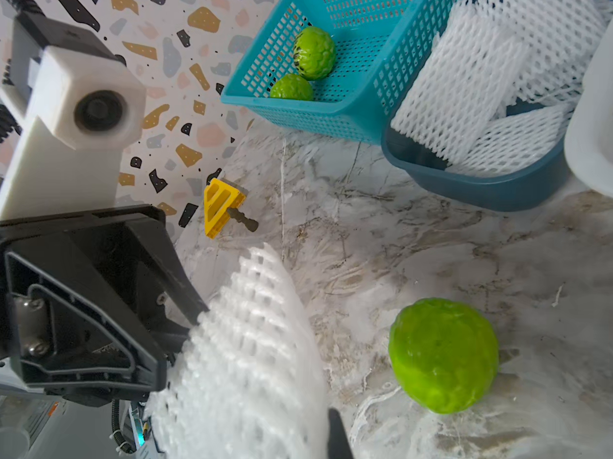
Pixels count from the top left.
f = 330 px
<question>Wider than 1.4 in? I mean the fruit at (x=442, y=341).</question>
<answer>yep</answer>
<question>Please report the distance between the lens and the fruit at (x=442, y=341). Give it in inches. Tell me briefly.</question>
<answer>The fruit at (x=442, y=341) sits about 8.4 in away.</answer>
